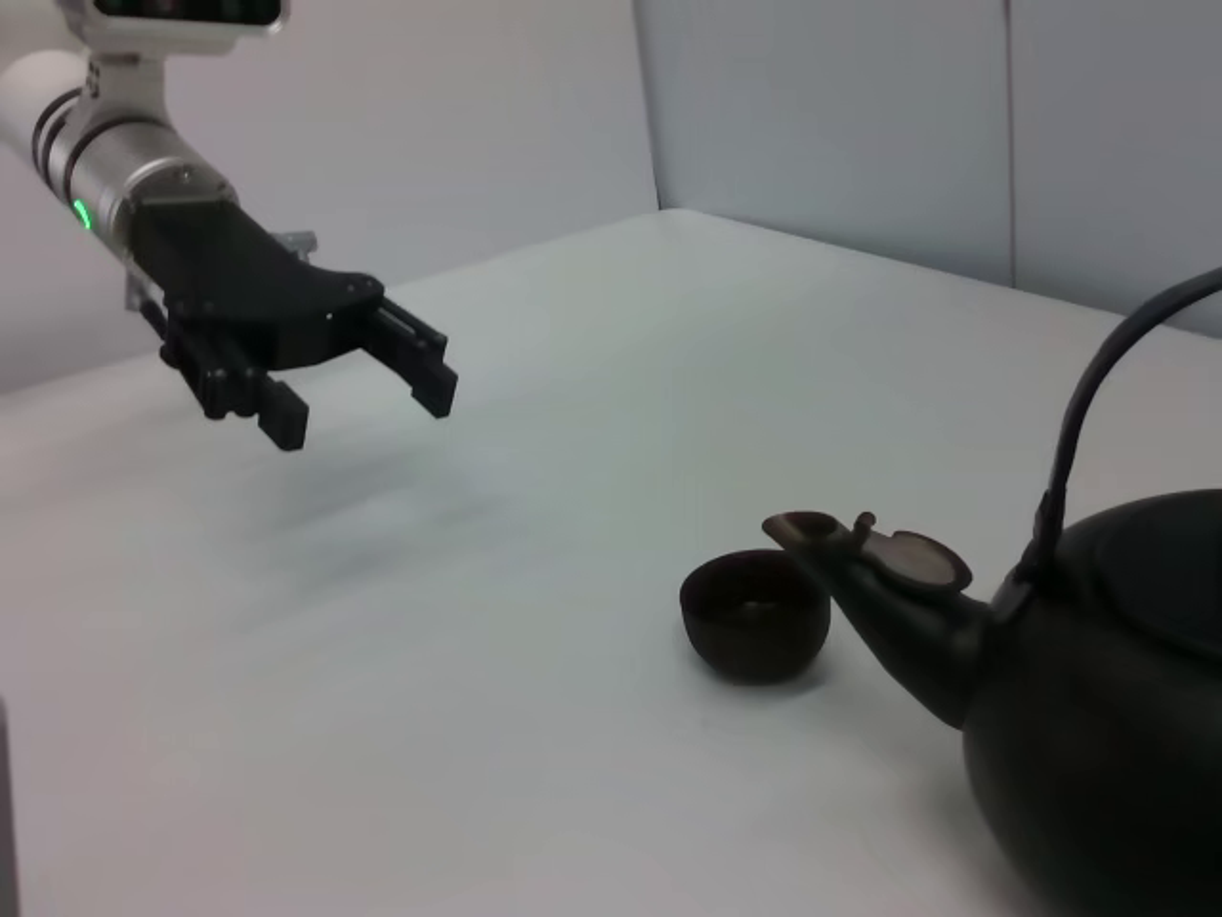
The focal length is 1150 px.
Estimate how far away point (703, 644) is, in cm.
39.3
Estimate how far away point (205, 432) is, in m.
0.683
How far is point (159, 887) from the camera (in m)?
0.346
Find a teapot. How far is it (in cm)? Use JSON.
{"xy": [1089, 698], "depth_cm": 26.3}
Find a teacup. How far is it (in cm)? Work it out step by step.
Position in the image: (758, 612)
Opposite edges: (703, 563), (804, 670)
Span in the image = √((804 − 703)² + (670 − 563)²) = 147 px
Physical span ≈ 5.4 cm
Distance from the camera = focal length × physical span ÷ span in the image = 1150 × 5.4 ÷ 147 = 42.2 cm
